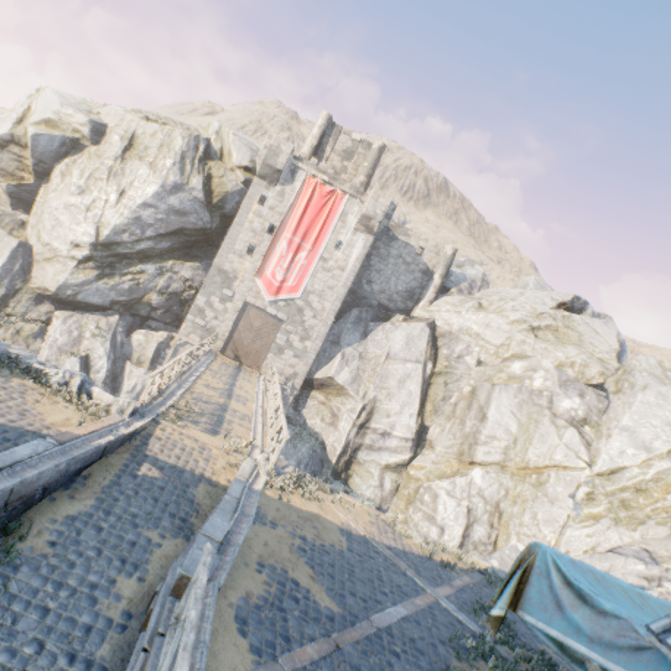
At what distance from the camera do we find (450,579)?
1335 cm

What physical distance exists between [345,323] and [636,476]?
19.3 metres

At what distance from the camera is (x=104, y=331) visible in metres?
29.3

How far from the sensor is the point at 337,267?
32.2 m

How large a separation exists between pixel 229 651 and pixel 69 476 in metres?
5.26

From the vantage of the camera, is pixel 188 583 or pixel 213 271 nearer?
pixel 188 583

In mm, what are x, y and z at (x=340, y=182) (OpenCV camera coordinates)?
(283, -10499, 31833)

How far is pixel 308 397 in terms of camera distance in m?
33.1

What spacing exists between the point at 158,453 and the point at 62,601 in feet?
16.5

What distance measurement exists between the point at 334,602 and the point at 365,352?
2501 cm

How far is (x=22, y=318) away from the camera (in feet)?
92.8

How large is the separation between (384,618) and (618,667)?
4.80 metres

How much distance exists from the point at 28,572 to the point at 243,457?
23.1ft

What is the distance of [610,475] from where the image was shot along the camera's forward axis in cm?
2376

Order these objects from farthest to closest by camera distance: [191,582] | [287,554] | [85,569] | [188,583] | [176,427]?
[176,427] → [287,554] → [85,569] → [188,583] → [191,582]

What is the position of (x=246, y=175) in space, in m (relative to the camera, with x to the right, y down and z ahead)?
(-6.64, -11.97, 34.15)

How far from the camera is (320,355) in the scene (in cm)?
3386

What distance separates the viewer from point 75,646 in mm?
6786

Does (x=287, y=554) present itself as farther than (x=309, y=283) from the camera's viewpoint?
No

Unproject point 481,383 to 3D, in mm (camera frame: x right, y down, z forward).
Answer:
(9235, 2990, 30839)

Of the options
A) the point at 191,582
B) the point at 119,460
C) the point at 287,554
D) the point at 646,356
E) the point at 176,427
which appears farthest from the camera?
the point at 646,356

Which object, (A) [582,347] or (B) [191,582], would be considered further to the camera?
(A) [582,347]

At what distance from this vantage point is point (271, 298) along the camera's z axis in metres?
31.5
